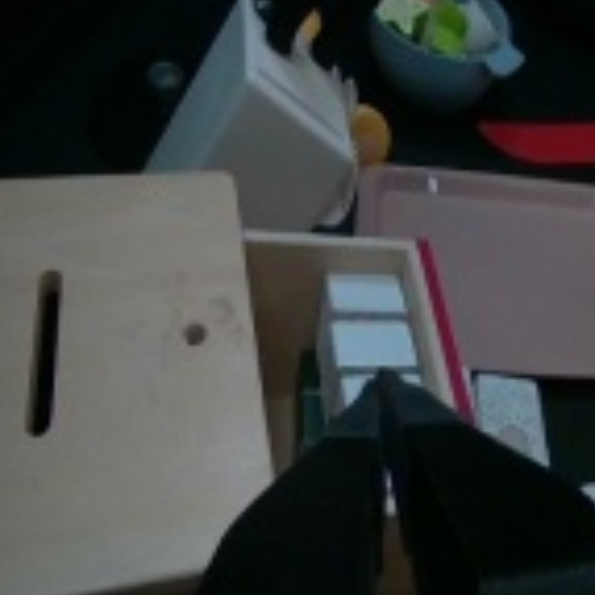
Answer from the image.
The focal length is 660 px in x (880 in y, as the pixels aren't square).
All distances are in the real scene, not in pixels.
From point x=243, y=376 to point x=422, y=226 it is 24.8 cm.
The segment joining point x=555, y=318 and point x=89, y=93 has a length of 36.5 cm.
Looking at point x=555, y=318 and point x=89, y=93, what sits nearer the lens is point x=555, y=318.
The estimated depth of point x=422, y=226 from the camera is 45.6 cm.
